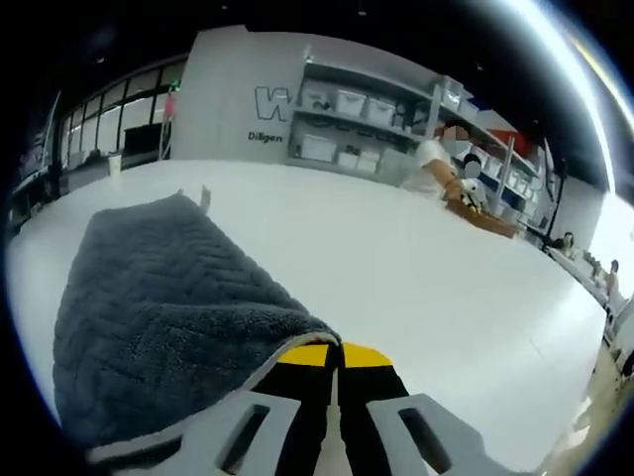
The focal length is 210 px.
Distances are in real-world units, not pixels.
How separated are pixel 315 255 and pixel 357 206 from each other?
0.920 feet

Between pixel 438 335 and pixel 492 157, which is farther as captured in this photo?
pixel 492 157

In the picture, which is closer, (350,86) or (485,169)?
(350,86)

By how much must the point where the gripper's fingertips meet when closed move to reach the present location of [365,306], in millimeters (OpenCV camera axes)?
(24, 0, 58)

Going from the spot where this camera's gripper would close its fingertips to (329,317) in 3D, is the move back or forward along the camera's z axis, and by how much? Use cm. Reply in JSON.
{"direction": "forward", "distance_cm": 3.6}

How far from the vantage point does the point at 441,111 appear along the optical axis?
203.4 centimetres

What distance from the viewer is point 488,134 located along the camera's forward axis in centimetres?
201.3

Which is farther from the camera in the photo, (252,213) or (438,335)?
(252,213)

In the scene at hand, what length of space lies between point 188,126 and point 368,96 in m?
2.443

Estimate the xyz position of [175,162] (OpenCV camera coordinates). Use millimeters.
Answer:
(-787, -439, 817)

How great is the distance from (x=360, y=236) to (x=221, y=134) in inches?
108.96

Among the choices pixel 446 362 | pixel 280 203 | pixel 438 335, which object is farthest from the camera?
pixel 280 203

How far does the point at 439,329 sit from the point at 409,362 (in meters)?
0.059

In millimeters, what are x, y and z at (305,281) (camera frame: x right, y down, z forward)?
(-21, 34, 204)

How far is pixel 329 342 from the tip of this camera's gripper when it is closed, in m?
0.030

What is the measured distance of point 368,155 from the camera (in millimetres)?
2286

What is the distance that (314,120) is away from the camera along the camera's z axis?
225.4cm

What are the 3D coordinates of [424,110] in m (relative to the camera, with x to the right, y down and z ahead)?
(1.240, -1.730, 2.049)

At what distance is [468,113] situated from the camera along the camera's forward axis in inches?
91.14

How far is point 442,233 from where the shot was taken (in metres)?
0.458

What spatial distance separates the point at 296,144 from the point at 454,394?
253.9 cm

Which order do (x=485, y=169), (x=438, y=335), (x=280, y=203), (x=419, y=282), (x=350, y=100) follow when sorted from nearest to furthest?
1. (x=438, y=335)
2. (x=419, y=282)
3. (x=280, y=203)
4. (x=350, y=100)
5. (x=485, y=169)

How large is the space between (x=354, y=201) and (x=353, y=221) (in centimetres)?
16.4

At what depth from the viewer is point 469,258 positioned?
0.352 meters

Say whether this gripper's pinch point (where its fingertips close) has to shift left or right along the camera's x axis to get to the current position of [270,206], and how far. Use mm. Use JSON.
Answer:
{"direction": "left", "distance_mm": 118}

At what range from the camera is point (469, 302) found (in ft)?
0.701

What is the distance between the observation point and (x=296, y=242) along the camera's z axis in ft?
0.898
